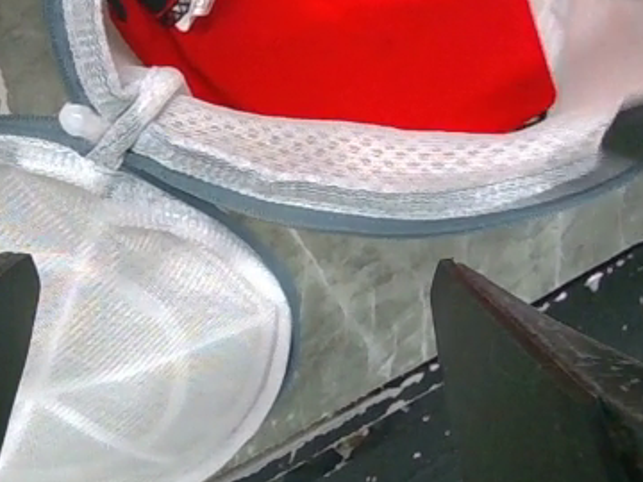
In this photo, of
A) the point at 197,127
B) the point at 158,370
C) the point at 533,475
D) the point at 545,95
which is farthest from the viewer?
the point at 545,95

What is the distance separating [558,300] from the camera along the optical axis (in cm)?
36.6

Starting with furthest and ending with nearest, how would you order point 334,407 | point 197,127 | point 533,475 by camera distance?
point 334,407, point 197,127, point 533,475

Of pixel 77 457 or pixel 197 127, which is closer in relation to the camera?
pixel 197 127

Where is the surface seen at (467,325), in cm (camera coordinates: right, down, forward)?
(2.3, 1.4, 12.9)

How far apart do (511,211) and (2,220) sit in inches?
5.03

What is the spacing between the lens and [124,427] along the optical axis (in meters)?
0.239

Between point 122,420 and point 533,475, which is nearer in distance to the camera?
point 533,475

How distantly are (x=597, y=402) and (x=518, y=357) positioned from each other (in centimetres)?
2.0

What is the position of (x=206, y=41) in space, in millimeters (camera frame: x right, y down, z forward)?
(-35, -60, 228)

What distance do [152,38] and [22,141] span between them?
0.054 metres

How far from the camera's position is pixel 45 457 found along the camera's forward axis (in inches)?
9.21

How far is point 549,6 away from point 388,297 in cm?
13.1

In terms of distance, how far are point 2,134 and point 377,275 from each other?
18.2 cm

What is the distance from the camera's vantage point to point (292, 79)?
25.6 centimetres

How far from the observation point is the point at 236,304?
0.725 feet

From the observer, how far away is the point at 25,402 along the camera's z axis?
22.5 centimetres

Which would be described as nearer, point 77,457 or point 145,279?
point 145,279

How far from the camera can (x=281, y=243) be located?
0.998ft

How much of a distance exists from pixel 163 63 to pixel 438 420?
0.679 feet

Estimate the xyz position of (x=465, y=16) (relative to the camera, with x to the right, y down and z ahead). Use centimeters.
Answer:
(5.2, -8.1, 27.9)

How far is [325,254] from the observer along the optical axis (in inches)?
12.34

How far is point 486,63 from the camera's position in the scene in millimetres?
280
